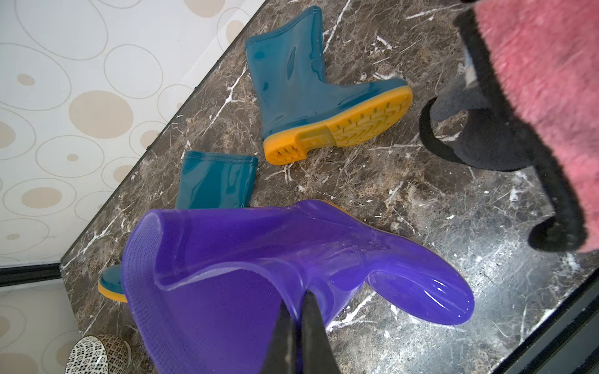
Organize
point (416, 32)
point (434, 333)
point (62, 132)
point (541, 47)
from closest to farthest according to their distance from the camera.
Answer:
point (541, 47) → point (434, 333) → point (416, 32) → point (62, 132)

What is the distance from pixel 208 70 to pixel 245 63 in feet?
0.381

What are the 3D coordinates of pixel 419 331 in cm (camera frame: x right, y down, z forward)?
(17.1, 18.9, 29.1)

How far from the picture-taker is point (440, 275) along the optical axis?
0.236m

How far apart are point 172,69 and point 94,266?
1.586ft

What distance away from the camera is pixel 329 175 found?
372mm

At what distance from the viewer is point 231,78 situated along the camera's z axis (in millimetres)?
487

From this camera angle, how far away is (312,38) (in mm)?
402

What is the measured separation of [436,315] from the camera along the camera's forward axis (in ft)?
0.832

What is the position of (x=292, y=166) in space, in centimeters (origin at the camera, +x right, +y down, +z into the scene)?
(-0.9, -3.5, 39.8)

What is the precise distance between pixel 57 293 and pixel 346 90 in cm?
85.6

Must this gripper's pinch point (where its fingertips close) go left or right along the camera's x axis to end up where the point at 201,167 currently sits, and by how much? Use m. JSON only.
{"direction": "left", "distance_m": 0.190}

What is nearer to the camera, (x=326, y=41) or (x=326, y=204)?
(x=326, y=204)

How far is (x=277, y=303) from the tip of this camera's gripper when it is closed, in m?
0.010

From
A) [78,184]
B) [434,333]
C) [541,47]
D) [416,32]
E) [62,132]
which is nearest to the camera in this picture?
[541,47]

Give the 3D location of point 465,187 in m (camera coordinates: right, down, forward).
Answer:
(0.247, 0.001, 0.306)

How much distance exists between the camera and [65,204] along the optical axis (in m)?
0.508

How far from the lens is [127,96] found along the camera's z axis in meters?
0.462

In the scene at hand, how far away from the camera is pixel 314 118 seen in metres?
0.325

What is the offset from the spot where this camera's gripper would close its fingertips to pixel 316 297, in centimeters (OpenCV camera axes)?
(0.9, -0.4, -0.1)

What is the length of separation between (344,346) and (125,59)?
0.634 meters

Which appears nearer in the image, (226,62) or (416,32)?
(416,32)

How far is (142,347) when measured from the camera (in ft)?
1.396

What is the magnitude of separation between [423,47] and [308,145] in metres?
0.255

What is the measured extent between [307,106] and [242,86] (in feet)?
0.684

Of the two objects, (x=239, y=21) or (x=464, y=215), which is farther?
(x=239, y=21)

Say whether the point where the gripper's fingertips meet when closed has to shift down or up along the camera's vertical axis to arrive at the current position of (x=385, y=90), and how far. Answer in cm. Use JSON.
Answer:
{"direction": "up", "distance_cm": 17.0}
